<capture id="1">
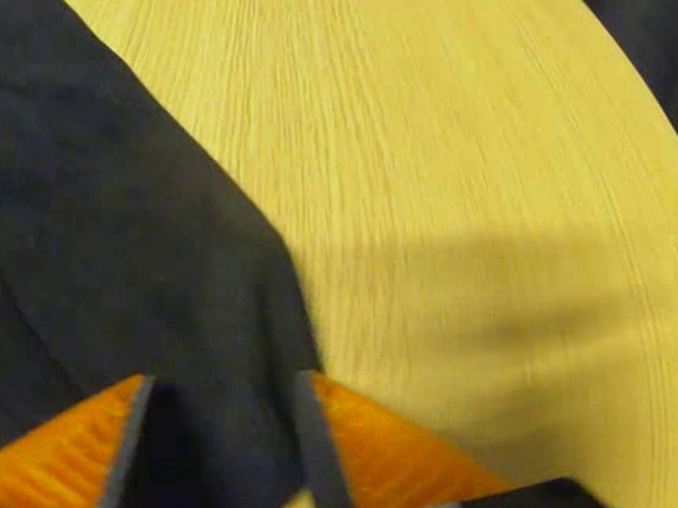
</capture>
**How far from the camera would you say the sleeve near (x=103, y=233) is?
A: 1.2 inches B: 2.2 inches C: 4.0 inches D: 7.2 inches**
D

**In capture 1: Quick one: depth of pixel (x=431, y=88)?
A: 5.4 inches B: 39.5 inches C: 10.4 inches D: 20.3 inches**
C

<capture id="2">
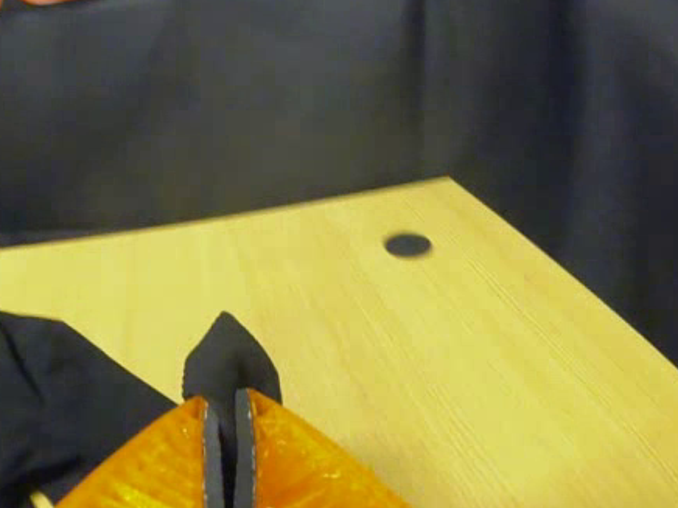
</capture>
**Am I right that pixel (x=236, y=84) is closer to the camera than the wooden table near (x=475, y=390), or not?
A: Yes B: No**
B

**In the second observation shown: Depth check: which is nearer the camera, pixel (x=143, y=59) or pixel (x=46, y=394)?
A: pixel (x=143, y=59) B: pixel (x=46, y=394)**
B

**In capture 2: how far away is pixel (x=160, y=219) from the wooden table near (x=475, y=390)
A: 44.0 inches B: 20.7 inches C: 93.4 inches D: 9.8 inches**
B

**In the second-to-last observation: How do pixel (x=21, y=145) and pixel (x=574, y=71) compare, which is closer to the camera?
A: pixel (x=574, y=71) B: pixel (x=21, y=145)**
B

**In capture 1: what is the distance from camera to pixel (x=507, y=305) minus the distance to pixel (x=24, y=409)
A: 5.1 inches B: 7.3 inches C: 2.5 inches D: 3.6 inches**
C

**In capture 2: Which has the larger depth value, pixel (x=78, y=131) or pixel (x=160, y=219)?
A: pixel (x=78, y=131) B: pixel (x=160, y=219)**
B

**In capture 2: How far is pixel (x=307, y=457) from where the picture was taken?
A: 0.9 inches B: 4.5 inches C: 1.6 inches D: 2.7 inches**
B

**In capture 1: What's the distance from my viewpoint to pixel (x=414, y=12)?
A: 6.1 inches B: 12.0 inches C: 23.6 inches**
B

